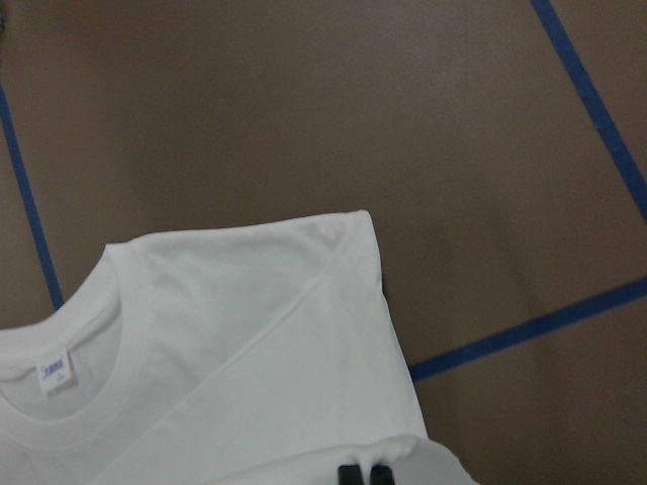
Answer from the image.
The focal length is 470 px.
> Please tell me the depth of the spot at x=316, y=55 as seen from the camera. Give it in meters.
Approximately 0.32 meters
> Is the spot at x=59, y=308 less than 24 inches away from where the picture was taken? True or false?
True
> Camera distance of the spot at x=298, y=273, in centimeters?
Approximately 31 centimeters
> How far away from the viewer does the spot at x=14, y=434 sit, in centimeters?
Approximately 35 centimeters
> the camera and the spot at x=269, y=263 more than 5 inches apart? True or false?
True
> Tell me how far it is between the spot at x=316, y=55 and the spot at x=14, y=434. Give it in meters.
Approximately 0.36 meters
